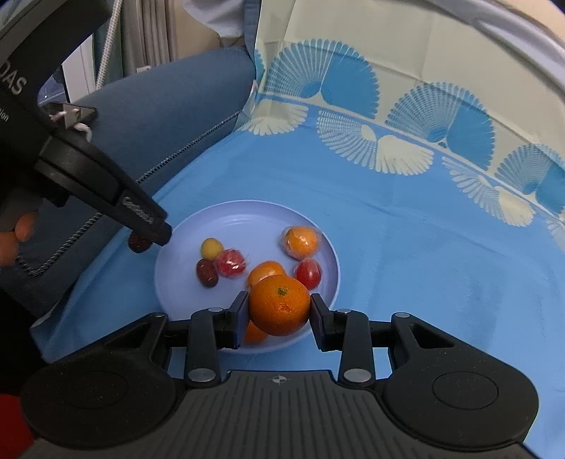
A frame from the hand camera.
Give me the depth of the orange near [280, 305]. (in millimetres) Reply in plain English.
From the lens, the orange near [280, 305] is about 125 millimetres away.

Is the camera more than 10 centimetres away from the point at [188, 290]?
Yep

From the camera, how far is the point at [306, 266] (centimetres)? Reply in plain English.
The depth of the point at [306, 266] is 27.7 centimetres.

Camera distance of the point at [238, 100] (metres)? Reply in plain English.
The distance from the camera to the point at [238, 100] is 0.518 metres.

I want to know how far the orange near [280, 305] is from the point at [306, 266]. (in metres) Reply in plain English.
Straight-line distance, the orange near [280, 305] to the point at [306, 266]: 0.154 metres.

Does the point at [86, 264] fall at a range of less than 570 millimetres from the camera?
Yep

